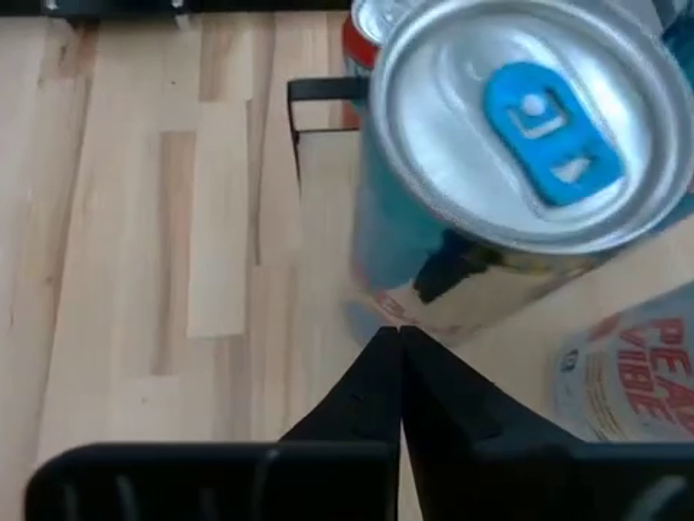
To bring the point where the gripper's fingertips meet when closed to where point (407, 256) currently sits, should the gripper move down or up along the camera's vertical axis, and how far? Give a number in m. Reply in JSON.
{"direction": "up", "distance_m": 0.020}

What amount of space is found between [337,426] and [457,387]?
0.072ft

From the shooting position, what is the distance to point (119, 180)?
382mm

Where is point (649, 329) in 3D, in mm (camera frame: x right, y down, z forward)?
(85, 19, 129)

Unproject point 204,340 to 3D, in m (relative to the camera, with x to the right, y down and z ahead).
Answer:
(-0.102, 0.058, 0.339)

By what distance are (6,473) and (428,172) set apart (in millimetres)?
353

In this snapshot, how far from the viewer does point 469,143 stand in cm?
9.7

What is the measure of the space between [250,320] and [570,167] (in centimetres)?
28.2

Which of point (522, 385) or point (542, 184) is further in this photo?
point (522, 385)

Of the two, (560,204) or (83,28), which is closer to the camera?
(560,204)

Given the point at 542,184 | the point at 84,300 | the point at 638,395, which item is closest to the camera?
the point at 542,184

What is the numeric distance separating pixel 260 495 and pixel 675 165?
10.1 centimetres

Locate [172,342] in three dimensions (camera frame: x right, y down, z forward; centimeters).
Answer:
(-12.4, 5.8, 33.8)

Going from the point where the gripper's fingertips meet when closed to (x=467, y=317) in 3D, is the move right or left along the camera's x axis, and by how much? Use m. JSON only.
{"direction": "right", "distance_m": 0.022}

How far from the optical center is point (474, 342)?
194 mm

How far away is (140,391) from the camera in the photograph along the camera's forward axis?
326 millimetres

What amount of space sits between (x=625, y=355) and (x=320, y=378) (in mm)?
109

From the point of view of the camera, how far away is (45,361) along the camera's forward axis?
331 mm

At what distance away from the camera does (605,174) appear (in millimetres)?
94

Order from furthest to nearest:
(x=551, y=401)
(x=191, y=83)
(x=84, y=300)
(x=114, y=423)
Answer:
(x=191, y=83) → (x=84, y=300) → (x=114, y=423) → (x=551, y=401)

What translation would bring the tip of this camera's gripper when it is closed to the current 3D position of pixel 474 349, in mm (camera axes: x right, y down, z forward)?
(39, 17, 84)

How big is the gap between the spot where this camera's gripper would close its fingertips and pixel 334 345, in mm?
88

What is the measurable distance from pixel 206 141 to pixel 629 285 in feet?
1.08

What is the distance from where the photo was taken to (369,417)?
0.06m

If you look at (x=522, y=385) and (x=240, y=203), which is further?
(x=240, y=203)

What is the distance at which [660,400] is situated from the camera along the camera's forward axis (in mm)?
121

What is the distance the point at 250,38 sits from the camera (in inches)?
17.15
